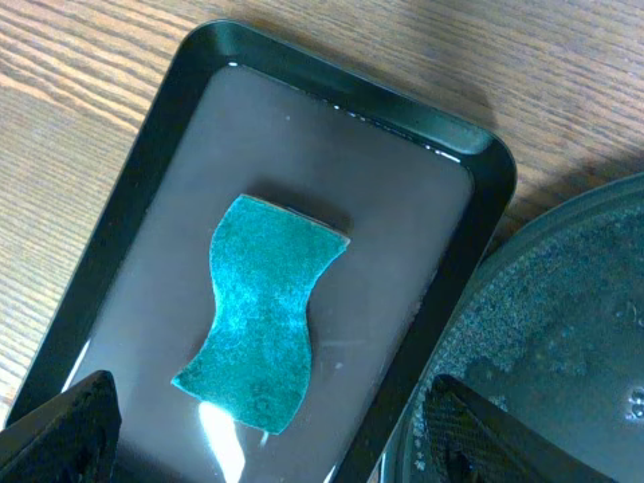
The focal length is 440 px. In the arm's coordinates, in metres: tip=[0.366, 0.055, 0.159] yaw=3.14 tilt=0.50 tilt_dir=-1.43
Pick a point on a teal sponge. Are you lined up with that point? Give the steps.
Teal sponge: pixel (262, 315)
Going straight down, the gripper lands at: (290, 315)
Offset right in the picture: about -0.015 m
Offset up in the picture: about -0.001 m
Picture right, in the arm's axes = (cos(yaw), sin(yaw)) = (cos(3.14), sin(3.14)) = (-1.000, 0.002)
Picture up, in the arm's axes = (-sin(yaw), cos(yaw)) = (-0.002, -1.000)
Move = offset right * picture right + offset up * picture up = -0.015 * (-1.000, 0.002) + (-0.001) * (-0.002, -1.000) = (0.015, 0.001) m
Goal = tip + move = (0.366, 0.055) + (0.015, 0.001) = (0.381, 0.056) m
Length of the move = sqrt(0.015^2 + 0.001^2) = 0.015 m
Lined up (within 0.02 m)? 0.015 < 0.02, so yes
